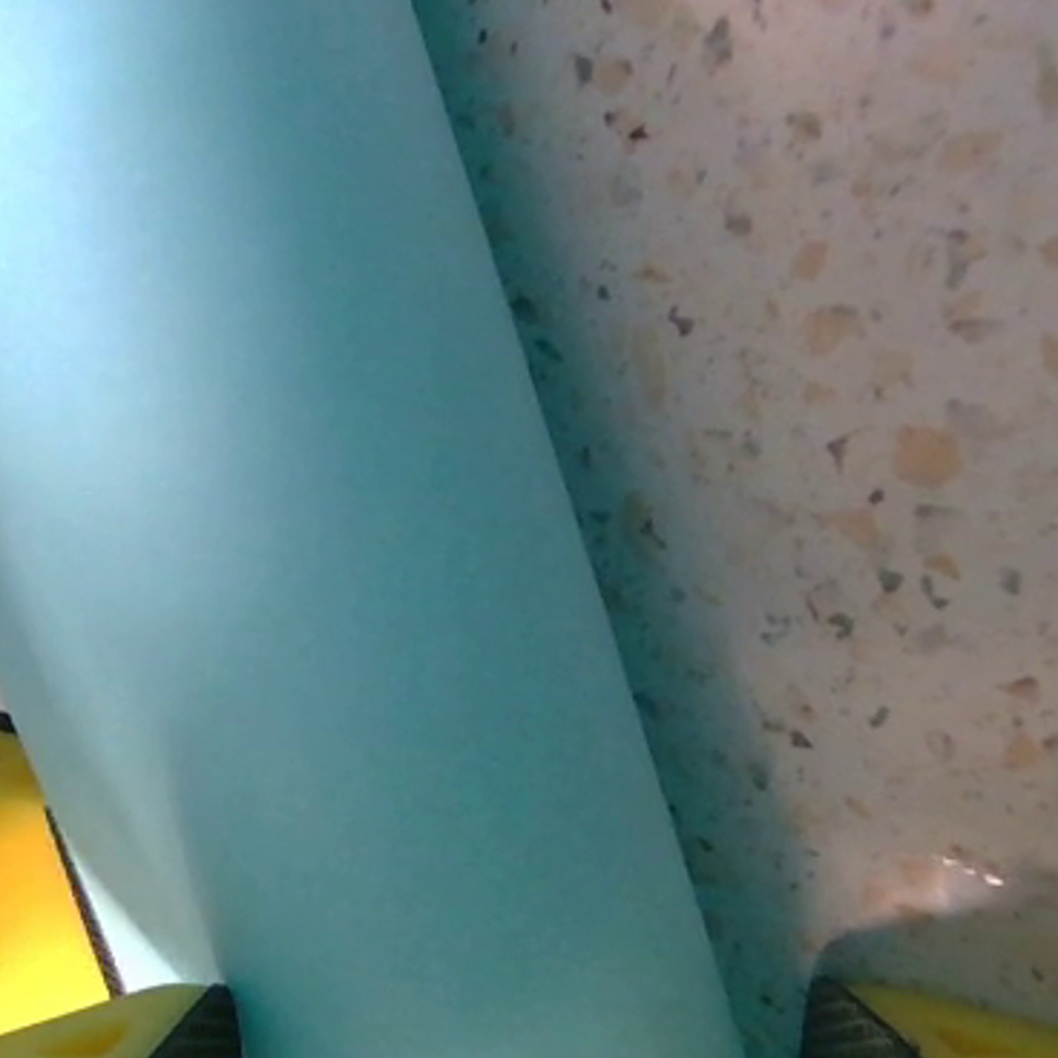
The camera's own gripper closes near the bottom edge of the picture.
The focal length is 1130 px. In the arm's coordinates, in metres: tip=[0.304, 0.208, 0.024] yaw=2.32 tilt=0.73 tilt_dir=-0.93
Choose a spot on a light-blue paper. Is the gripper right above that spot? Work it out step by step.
Light-blue paper: pixel (119, 176)
Going straight down, the gripper lands at: (526, 1039)
Gap right in the image ≈ -0.022 m
Gap up in the image ≈ 0.066 m
Image right, in the arm's axes = (cos(yaw), sin(yaw)) = (cos(2.32), sin(2.32)) = (-0.681, 0.732)
Image up, in the arm's axes = (-sin(yaw), cos(yaw)) = (-0.732, -0.681)
Move = gap right × image right + gap up × image up = -0.022 × (-0.681, 0.732) + 0.066 × (-0.732, -0.681) = (-0.033, -0.061) m
New position = tip + move = (0.304, 0.208) + (-0.033, -0.061) = (0.271, 0.147) m
Length of the move = √((-0.033)² + (-0.061)²) = 0.069 m
Lined up (within 0.02 m)? 0.069 ≥ 0.02, so no
